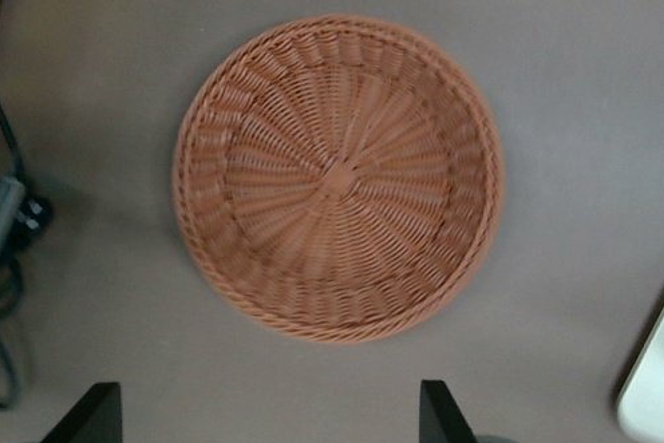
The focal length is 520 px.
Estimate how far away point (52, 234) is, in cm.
52.3
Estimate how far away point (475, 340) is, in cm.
53.5
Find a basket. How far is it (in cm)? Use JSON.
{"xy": [336, 174], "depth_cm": 50.3}
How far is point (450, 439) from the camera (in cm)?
11.3
